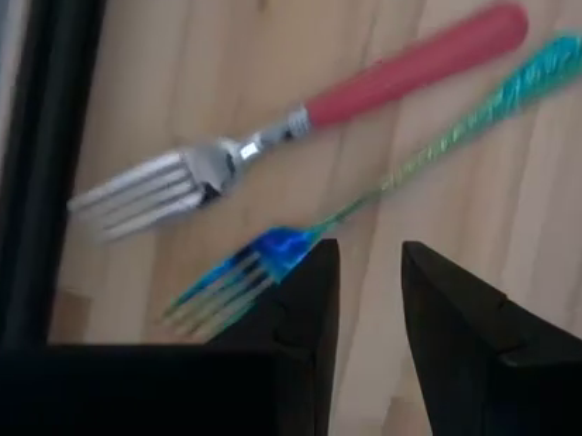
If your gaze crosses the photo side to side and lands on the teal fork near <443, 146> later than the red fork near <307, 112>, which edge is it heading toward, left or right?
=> right
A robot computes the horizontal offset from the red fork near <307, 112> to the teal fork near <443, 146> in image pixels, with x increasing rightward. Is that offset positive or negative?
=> positive
